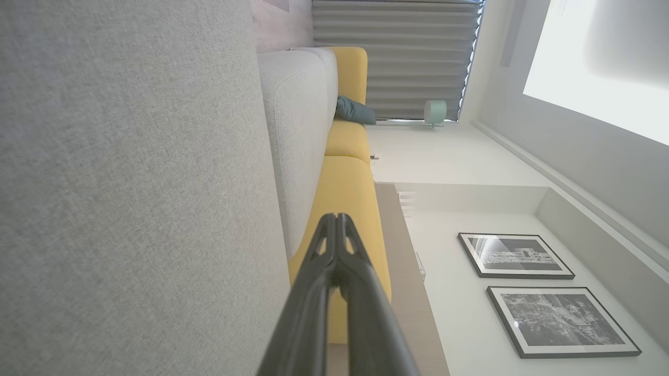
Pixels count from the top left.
The front-to-back separation from the surface at (x=199, y=249) back to the teal pillow at (x=355, y=111) is 2.242 metres.
The camera sees the surface at (x=133, y=173) at a depth of 0.147 metres.
The surface at (x=104, y=294) lies at roughly 0.131 metres from the camera.
The distance between the lens and the surface at (x=127, y=91) is 0.141 metres.
